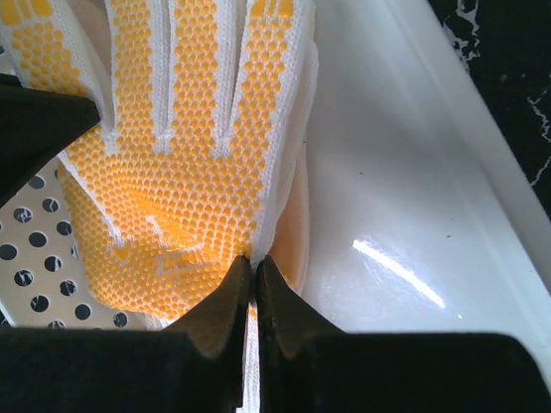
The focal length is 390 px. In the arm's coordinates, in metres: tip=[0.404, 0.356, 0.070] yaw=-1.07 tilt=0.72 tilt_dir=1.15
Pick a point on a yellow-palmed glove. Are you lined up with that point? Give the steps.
Yellow-palmed glove: pixel (177, 186)
Where the gripper would land, going straight down: (276, 247)
Gap right in the picture ≈ -0.034 m
Gap up in the picture ≈ 0.027 m
Picture right, in the arm's axes = (cos(yaw), sin(yaw)) = (cos(-1.07), sin(-1.07)) = (0.480, -0.877)
Picture up, in the arm's axes = (-sin(yaw), cos(yaw)) = (0.877, 0.480)
Move = gap right · picture right + gap up · picture up = -0.034 · (0.480, -0.877) + 0.027 · (0.877, 0.480) = (0.007, 0.043) m
New position = tip + move = (0.404, 0.356) + (0.007, 0.043) = (0.411, 0.399) m
Distance to move = √(0.007² + 0.043²) = 0.044 m
Lined up (within 0.02 m)? 0.044 ≥ 0.02, so no
